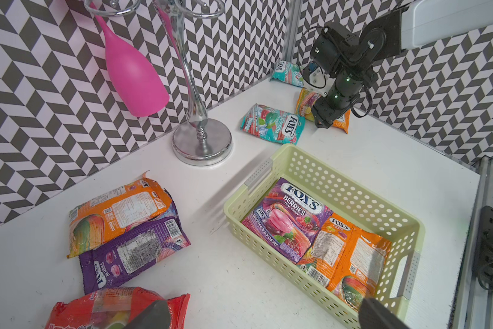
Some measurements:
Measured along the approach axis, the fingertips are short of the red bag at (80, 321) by 9.5 cm.
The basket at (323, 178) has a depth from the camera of 41.3 cm.
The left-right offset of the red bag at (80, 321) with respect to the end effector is 22.1 cm to the left.
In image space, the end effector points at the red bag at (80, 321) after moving down.
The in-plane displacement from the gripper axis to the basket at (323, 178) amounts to 14.4 cm to the right and 8.0 cm down.
